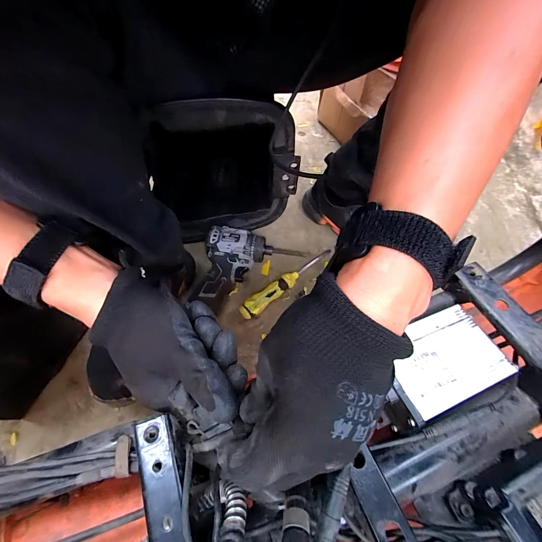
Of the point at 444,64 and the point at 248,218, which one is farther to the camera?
the point at 248,218

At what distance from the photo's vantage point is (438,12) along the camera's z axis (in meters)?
0.17

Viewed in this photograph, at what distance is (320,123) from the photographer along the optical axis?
0.72 m

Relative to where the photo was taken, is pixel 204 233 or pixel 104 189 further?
pixel 204 233

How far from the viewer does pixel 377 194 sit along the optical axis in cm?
16.6

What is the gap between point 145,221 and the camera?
11.44 inches

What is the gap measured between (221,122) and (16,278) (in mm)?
320

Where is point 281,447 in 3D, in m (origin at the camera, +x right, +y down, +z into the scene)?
(0.005, 0.088, 0.139)

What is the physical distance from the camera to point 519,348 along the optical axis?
231 millimetres

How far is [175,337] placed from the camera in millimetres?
193

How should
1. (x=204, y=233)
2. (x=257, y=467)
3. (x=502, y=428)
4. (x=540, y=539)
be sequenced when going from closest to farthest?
(x=257, y=467)
(x=540, y=539)
(x=502, y=428)
(x=204, y=233)

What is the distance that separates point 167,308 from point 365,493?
0.18 metres

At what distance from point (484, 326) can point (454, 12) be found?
226 millimetres

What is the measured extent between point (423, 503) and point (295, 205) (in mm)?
499

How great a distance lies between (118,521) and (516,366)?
1.072 feet

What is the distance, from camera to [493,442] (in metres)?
0.22

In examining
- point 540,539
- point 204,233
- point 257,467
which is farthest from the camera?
point 204,233

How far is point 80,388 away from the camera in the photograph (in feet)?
1.38

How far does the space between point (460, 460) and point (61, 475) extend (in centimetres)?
28.6

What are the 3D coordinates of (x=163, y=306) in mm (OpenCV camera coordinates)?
(-76, 25, 199)

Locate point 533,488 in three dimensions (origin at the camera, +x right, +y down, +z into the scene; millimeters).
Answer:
(171, 142, 182)

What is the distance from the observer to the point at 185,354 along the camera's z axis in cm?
19.3

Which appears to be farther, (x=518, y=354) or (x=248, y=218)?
(x=248, y=218)
